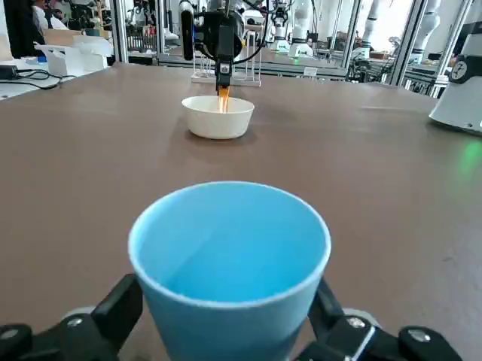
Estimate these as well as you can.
The blue cup seen at x=230, y=279 sits 15.6 centimetres from the camera.
